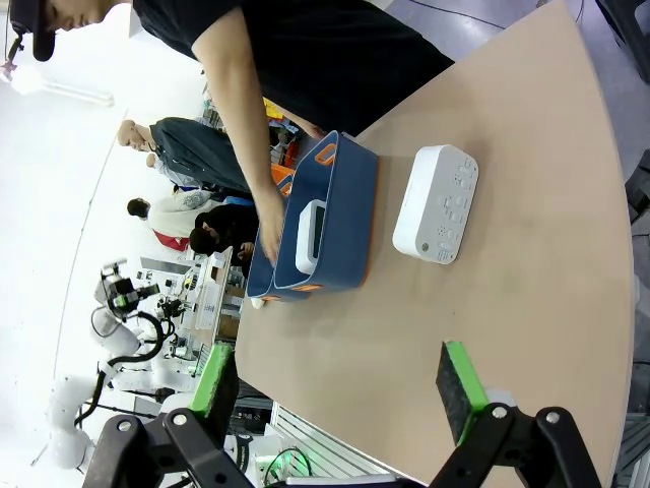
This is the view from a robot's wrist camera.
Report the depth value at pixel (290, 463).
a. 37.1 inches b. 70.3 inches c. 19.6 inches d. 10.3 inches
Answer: a
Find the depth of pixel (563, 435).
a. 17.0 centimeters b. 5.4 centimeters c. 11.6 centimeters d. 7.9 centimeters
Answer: d
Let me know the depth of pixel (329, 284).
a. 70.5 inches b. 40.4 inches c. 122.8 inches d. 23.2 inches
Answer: d
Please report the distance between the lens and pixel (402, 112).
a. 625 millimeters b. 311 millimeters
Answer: a
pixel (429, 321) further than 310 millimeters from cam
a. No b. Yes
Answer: b
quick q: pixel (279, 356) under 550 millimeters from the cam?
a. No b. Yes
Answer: a
